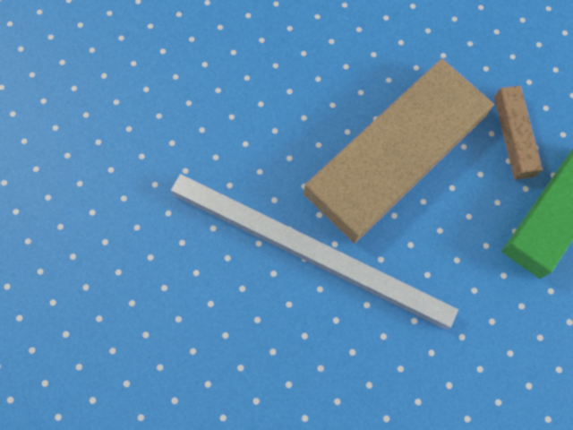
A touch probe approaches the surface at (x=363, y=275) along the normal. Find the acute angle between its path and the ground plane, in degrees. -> 90°
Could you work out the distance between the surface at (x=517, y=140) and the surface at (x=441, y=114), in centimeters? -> 5.2 centimetres
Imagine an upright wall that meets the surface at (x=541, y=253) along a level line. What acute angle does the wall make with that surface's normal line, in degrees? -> 0°
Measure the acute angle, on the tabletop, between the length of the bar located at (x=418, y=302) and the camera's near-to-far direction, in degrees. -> 68°
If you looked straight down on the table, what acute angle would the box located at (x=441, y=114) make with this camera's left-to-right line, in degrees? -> 44°
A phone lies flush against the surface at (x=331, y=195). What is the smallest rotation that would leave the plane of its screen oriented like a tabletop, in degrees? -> 0°
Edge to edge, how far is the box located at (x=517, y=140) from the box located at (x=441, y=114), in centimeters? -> 0.9 centimetres
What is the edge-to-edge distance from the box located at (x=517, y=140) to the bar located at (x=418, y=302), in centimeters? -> 10.0 centimetres
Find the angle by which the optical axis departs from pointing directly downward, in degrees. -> 17°
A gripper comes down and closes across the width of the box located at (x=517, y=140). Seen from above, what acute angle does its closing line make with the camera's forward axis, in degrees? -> 82°
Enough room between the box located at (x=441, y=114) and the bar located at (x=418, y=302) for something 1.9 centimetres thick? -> no
